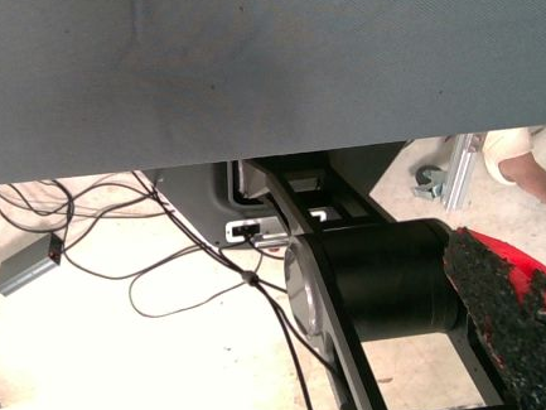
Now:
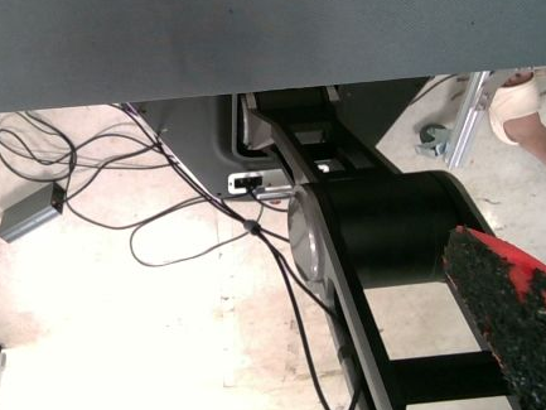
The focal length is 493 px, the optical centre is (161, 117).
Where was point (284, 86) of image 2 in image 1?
[266, 154]
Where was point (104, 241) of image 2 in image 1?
[102, 292]
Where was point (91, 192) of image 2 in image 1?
[89, 242]
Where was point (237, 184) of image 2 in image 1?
[235, 233]
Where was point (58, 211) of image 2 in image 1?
[56, 262]
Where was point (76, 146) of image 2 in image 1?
[73, 196]
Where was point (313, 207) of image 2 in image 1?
[308, 259]
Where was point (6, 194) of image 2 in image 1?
[4, 246]
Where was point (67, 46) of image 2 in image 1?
[59, 122]
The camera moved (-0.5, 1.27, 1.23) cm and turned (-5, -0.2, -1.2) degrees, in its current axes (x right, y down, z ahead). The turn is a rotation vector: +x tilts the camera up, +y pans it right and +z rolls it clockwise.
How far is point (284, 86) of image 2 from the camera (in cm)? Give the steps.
Match in image 1: (266, 154)
Lens distortion: small
Corrected for the turn = (266, 154) rotated by (5, 0.2, 1.2) degrees = (267, 113)
Shift in y = 113 − 86 = 27 px
Pixels from centre = 113 − 117 = -4 px
Depth = (focal length × move down − pixels from centre × move ahead) / shift = (493 × 1.27 − (-4) × 1.23) / 27 = (626.11 − (-4.92)) / 27 = 631.03 / 27 = 23.4 cm
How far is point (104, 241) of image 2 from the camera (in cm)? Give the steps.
Match in image 1: (102, 292)
Lens distortion: small
Corrected for the turn = (102, 292) rotated by (5, 0.2, 1.2) degrees = (102, 244)
Shift in y = 244 − 241 = 3 px, too small to triangulate
Depth ≈ 150.1 cm
